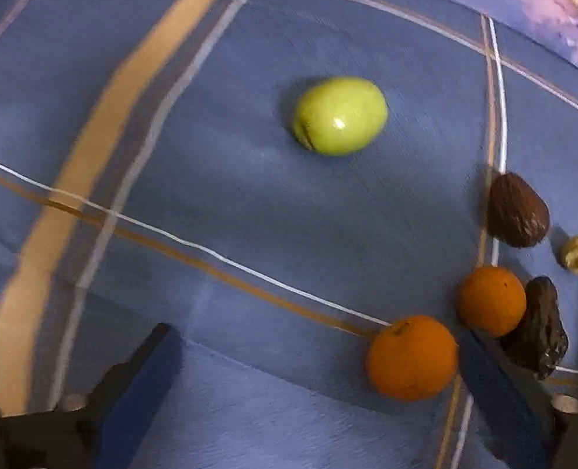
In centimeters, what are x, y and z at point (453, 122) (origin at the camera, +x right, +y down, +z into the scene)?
(10.2, -7.0, 20.0)

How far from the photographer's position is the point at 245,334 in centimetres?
15.6

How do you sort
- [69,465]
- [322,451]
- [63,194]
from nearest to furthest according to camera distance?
[69,465] → [322,451] → [63,194]

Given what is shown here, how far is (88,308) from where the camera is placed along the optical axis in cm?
15.2

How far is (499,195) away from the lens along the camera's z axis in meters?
0.17

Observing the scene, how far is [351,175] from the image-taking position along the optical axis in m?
0.18

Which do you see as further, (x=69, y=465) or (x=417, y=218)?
(x=417, y=218)

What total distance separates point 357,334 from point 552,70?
29.7cm

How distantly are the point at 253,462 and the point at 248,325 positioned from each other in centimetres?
6.4

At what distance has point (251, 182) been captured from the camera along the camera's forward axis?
0.585 ft

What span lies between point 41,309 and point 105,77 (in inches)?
5.69

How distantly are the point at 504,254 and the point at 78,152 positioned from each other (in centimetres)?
25.0

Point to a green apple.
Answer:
[340,114]

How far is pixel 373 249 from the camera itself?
173 mm

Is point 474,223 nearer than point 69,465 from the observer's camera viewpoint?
No

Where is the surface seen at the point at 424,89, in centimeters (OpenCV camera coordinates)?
(8.6, -9.4, 20.7)

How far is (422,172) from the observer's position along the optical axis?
0.617 ft

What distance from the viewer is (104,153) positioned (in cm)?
17.7
